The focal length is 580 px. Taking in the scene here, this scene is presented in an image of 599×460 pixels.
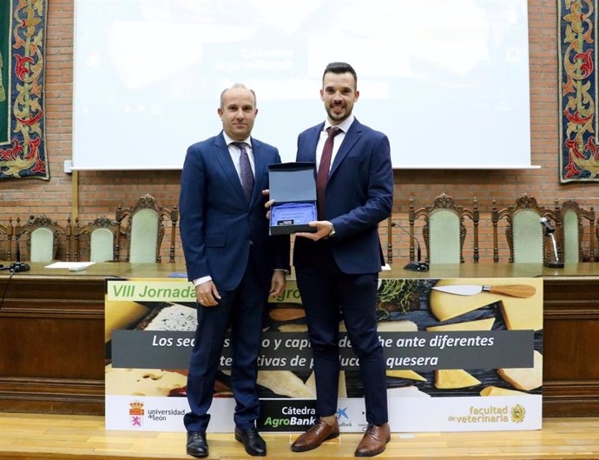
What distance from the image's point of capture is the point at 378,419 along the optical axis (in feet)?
8.20

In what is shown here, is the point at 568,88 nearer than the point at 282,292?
No

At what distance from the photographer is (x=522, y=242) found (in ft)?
15.8

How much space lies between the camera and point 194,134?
5.29 meters

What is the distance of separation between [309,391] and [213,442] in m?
0.49

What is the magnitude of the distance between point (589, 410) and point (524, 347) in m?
0.52

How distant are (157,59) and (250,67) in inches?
33.4

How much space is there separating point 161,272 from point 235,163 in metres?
0.84

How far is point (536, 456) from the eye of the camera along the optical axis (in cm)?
246

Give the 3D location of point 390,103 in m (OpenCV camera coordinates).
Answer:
(0.82, -1.14, 5.23)

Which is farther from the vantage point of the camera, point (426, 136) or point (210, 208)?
point (426, 136)

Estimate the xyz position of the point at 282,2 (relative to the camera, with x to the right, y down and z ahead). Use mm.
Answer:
(-152, -2046, 5188)

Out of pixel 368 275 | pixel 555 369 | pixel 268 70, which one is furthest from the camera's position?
pixel 268 70

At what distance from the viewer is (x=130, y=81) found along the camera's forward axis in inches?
208

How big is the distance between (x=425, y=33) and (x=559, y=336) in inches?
128

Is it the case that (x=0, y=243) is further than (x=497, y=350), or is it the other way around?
(x=0, y=243)

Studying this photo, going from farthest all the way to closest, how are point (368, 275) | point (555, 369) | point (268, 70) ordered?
point (268, 70)
point (555, 369)
point (368, 275)

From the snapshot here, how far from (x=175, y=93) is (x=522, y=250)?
11.0 feet

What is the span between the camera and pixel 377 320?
2678 mm

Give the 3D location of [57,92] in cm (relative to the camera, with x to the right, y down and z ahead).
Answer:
(-235, -134, 561)

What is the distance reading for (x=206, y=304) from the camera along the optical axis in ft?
7.78

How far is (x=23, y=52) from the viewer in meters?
5.50

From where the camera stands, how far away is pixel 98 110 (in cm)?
533
